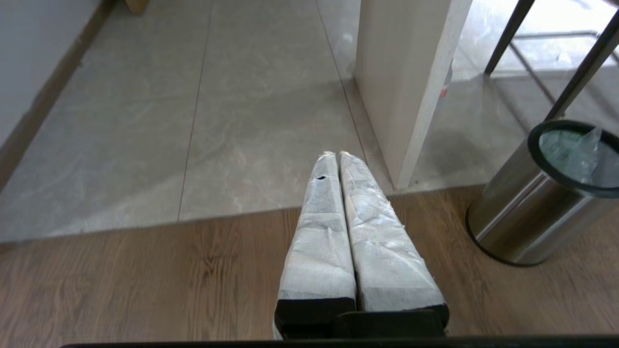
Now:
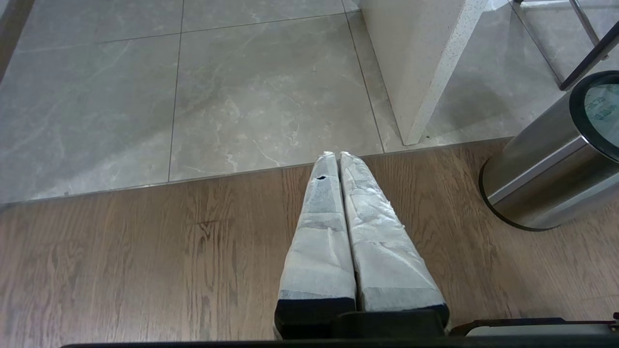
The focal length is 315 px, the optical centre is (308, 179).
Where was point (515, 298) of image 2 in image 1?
[508, 332]
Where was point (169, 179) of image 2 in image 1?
[179, 218]
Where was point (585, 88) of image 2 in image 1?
[540, 133]
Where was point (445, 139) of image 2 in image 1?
[432, 184]
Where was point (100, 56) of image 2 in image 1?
[125, 114]
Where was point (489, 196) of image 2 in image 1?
[477, 235]
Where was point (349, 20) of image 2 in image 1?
[345, 86]
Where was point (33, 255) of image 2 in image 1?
[42, 288]
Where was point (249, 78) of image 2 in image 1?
[256, 132]
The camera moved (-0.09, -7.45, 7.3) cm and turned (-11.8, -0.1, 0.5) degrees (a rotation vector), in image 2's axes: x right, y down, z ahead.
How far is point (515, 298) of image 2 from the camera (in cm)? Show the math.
Same point in image 1: (508, 332)
Lens distortion: small
With the camera's turn undone = (508, 332) rotated by (11.8, 0.1, -0.5) degrees = (495, 257)
Shift in y = 257 − 298 = -41 px
Pixels from centre = 257 − 179 = 78 px
Depth = (focal length × move down − pixels from centre × move ahead) ÷ shift = (315 × (-7.45) − 78 × 7.3) ÷ (-41) = (-2346.75 − 569.4) ÷ (-41) = -2916.15 ÷ (-41) = 71.1 cm
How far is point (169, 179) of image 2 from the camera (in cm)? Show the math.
Same point in image 1: (179, 218)
Lens distortion: small
With the camera's turn undone = (179, 218) rotated by (11.8, 0.1, -0.5) degrees = (180, 154)
Shift in y = 154 − 179 = -25 px
Pixels from centre = 154 − 179 = -25 px
Depth = (focal length × move down − pixels from centre × move ahead) ÷ shift = (315 × (-7.45) − (-25) × 7.3) ÷ (-25) = (-2346.75 − (-182.5)) ÷ (-25) = -2164.25 ÷ (-25) = 86.6 cm
